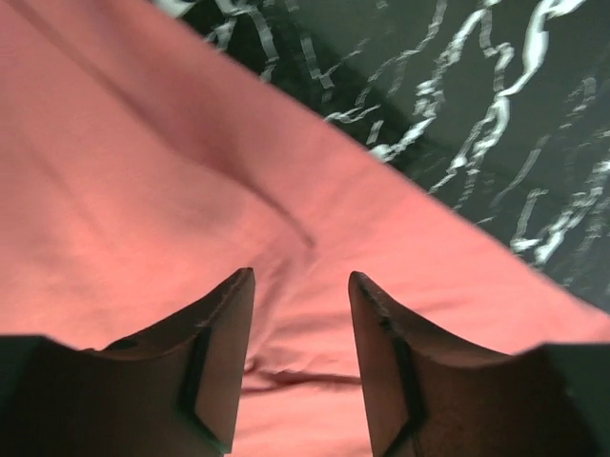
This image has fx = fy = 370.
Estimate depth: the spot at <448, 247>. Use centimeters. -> 24.0 centimeters
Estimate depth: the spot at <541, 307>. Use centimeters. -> 32.7 centimeters
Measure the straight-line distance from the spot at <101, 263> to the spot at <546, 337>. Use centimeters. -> 38.8 centimeters
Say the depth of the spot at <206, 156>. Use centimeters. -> 15.9 centimeters
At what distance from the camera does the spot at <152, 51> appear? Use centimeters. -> 13.3 centimeters
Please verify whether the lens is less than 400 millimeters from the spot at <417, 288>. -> yep
